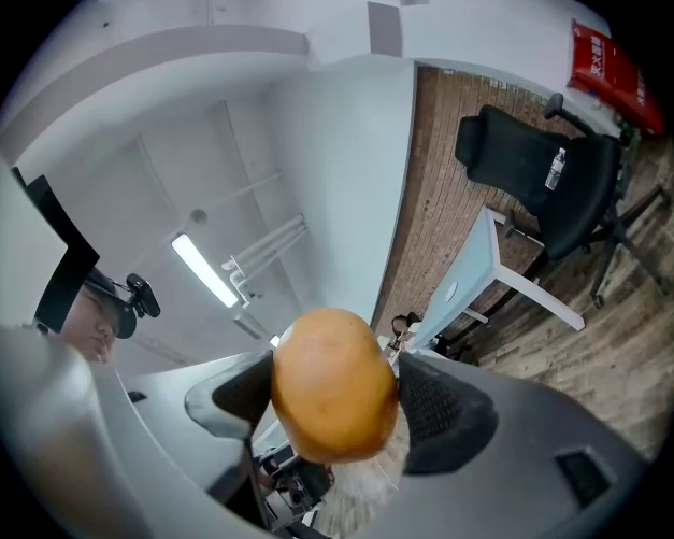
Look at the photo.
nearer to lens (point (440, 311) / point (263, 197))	point (440, 311)
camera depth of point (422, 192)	4.2 ft
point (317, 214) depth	7.0 ft
